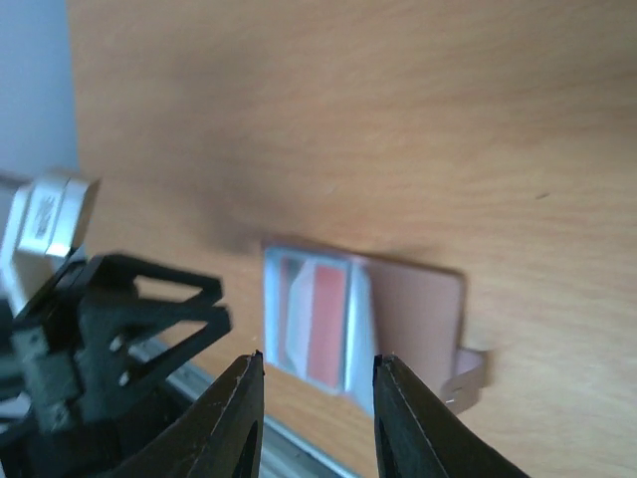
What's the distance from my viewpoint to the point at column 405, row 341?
0.239 metres.
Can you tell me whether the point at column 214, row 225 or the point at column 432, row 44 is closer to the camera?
The point at column 432, row 44.
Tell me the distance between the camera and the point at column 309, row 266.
0.264 metres.
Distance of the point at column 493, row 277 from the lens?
0.201 metres.
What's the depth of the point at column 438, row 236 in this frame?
0.217 metres.
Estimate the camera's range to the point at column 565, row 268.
0.179 metres.
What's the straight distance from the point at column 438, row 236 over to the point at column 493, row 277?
0.035 metres.
